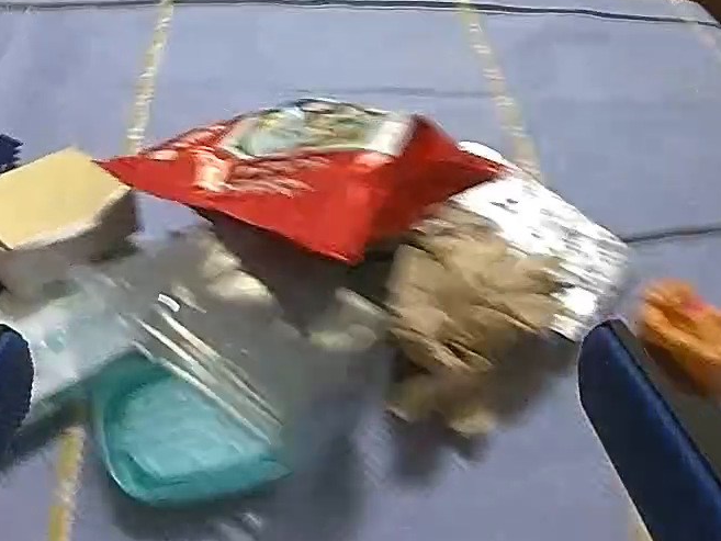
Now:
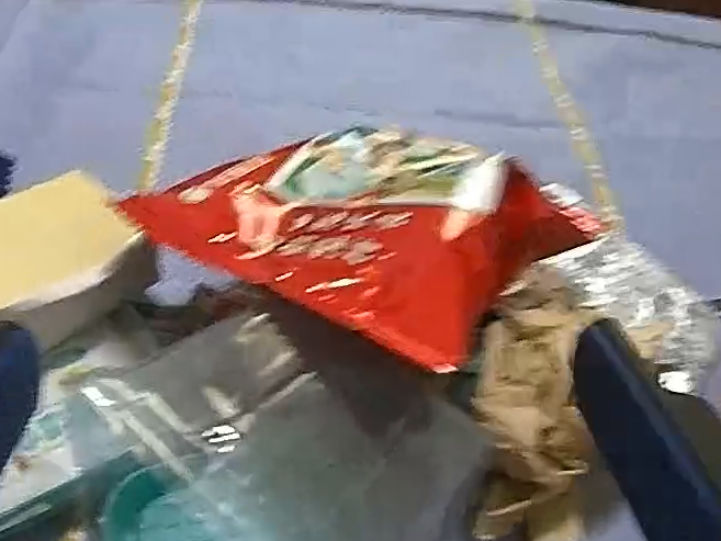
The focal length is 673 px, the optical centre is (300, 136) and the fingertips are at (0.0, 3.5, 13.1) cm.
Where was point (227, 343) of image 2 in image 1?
[188, 263]
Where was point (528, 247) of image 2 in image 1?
[434, 184]
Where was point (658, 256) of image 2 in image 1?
[571, 199]
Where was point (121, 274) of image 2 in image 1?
[109, 222]
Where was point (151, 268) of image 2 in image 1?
[134, 218]
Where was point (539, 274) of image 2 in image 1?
[454, 212]
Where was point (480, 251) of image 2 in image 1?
[386, 184]
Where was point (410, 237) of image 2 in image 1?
[329, 176]
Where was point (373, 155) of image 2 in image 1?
[307, 119]
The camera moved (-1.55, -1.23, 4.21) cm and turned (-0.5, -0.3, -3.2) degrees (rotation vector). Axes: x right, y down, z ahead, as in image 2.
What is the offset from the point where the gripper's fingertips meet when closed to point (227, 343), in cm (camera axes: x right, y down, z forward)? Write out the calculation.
Same point in image 1: (188, 263)
Lens distortion: small
With the camera's turn undone = (188, 263) rotated by (0.5, 0.3, 3.2) degrees = (185, 250)
Parallax in y = 250 − 343 = -93 px
Pixels from centre = 250 − 136 = 114 px
Depth = (focal length × move down − pixels from centre × move ahead) / parallax = (673 × (-1.23) − 114 × 4.21) / (-93) = (-827.79 − 479.94) / (-93) = -1307.73 / (-93) = 14.1 cm
Right of the camera ≈ -1.6 cm
Down from the camera ≈ 4.5 cm
From the fingertips = (right, down, depth) − fingertips = (-1.6, 4.5, 14.1) − (0.0, 3.5, 13.1) = (-1.6, 1.0, 1.0) cm
Would the fingertips close on that exact spot? maybe
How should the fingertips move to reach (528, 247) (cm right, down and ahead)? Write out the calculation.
Same point in image 1: (434, 184)
Lens distortion: too large to triangulate
Estimated depth ≈ 16.3 cm
Right of the camera ≈ 5.8 cm
Down from the camera ≈ 2.8 cm
From the fingertips = (right, down, depth) − fingertips = (5.8, 2.8, 16.3) − (0.0, 3.5, 13.1) = (5.8, -0.7, 3.2) cm
Would the fingertips close on that exact spot? no
